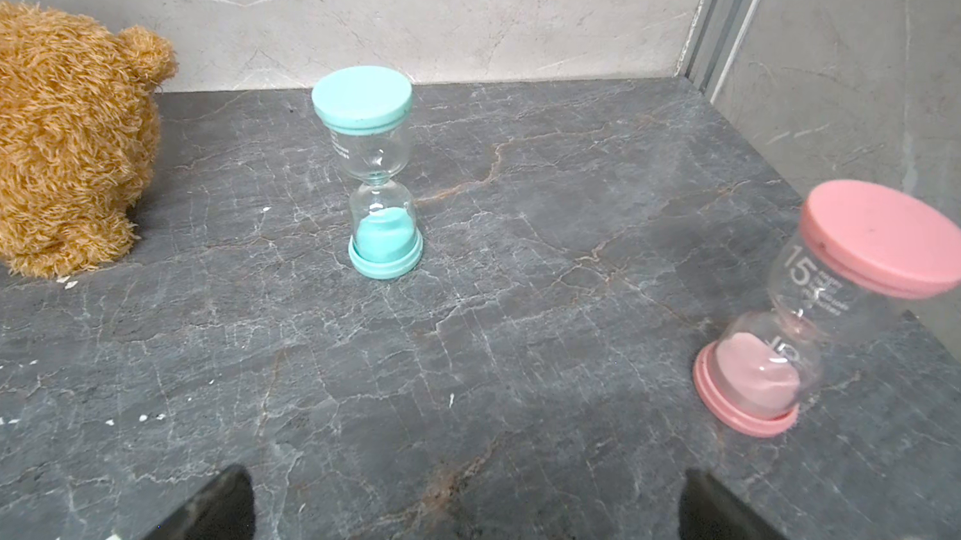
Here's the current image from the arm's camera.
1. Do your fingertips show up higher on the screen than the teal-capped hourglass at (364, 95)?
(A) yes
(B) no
(B)
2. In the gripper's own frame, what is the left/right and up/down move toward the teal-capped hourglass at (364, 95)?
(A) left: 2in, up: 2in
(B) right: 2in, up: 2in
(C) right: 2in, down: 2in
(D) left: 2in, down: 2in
(A)
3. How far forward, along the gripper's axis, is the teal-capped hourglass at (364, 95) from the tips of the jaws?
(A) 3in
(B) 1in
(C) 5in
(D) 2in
(C)
